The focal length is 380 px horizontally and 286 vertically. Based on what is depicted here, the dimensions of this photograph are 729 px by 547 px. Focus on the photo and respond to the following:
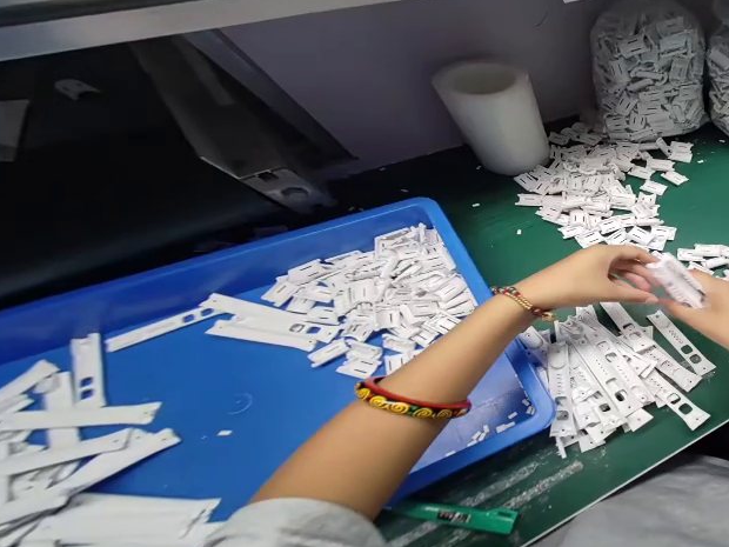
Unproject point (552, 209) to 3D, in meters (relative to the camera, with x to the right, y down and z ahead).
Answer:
(0.205, -0.118, 0.523)

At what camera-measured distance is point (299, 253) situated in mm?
674

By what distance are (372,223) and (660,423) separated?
0.469 metres

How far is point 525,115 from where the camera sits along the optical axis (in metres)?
0.511

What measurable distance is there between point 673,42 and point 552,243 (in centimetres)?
36.5

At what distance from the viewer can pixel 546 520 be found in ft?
1.165

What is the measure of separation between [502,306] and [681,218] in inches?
13.50

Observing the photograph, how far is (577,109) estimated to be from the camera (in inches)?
24.06

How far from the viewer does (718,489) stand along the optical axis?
273 mm

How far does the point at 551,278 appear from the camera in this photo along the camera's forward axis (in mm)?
279

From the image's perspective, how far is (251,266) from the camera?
0.671 metres

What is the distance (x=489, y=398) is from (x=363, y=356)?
0.157 metres

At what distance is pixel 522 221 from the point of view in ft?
1.813

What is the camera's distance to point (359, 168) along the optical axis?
72.2 centimetres

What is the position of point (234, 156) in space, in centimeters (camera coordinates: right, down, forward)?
(-10.8, -15.4, 55.1)

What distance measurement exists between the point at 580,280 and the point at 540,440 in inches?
9.80

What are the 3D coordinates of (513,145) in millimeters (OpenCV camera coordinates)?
(160, -238, 550)
